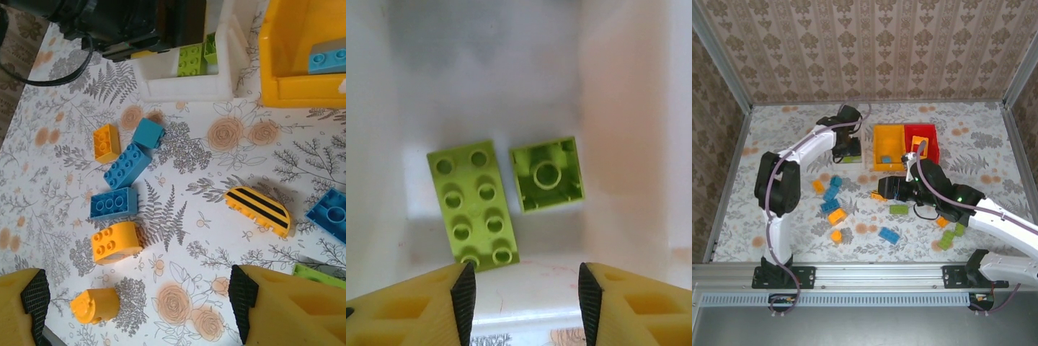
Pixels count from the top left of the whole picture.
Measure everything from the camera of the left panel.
[INFO] fingertip move to the blue brick at (x=329, y=55) (L/R, U/D, F/B): 0.166m right, 0.062m up and 0.186m forward
